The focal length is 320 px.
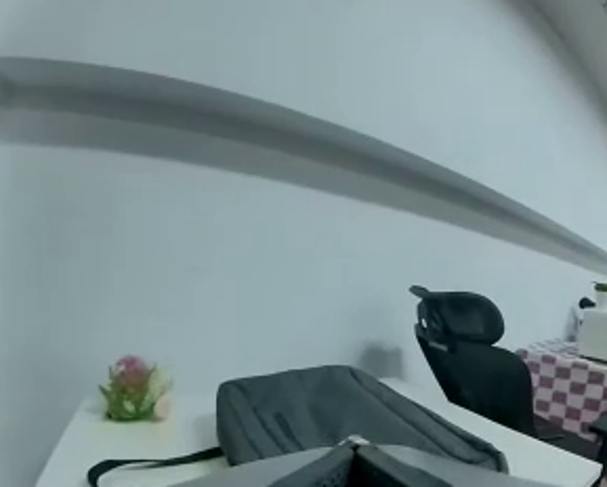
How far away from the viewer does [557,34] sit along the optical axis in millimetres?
1860

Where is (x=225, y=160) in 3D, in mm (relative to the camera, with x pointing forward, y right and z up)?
(908, -222, 237)

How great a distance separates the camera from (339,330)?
1019 mm

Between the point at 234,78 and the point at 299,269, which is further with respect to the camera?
the point at 299,269

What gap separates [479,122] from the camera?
1206 mm

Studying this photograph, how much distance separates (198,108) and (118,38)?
26.8 centimetres

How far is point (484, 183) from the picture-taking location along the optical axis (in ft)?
3.882

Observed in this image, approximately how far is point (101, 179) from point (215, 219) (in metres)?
0.312

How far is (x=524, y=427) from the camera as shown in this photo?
0.607 m

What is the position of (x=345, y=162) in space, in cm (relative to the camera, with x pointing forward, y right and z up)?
(108.1, 13.9, 27.9)

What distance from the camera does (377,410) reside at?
0.463 meters

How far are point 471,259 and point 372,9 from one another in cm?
110.7

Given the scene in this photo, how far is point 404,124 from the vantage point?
3.293ft

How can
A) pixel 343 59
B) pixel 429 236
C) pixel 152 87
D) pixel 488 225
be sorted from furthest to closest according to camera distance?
pixel 488 225
pixel 429 236
pixel 343 59
pixel 152 87

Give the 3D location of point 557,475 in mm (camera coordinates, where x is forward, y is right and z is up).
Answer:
(311, 383, -348)

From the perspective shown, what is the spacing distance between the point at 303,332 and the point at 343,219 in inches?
15.59

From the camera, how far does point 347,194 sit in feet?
3.535

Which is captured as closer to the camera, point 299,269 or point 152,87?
point 152,87

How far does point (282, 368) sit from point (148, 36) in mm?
958

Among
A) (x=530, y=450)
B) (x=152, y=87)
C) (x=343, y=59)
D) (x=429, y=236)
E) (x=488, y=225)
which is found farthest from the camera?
(x=488, y=225)

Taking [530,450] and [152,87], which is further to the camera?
[152,87]

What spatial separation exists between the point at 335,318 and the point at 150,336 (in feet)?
1.834

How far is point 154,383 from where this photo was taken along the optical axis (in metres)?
0.508
